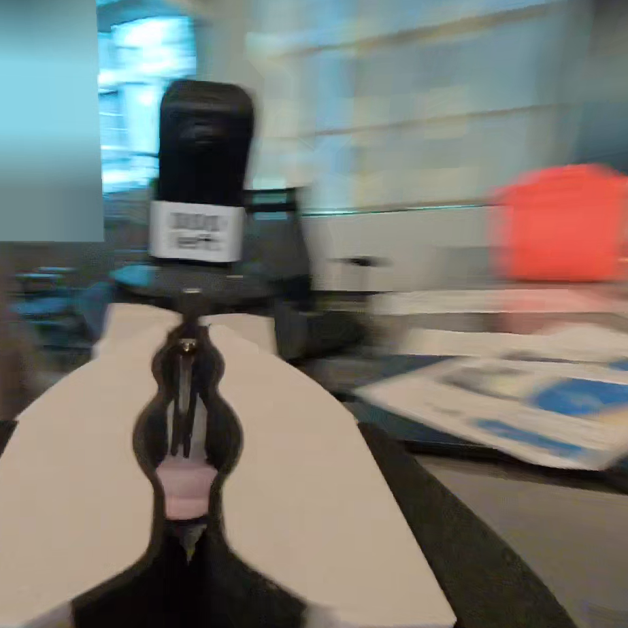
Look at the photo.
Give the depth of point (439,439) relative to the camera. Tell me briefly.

Maybe 652 millimetres.

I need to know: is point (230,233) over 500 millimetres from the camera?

no

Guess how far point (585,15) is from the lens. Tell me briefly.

3359 millimetres or so.

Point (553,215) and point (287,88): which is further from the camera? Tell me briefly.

Farther: point (287,88)

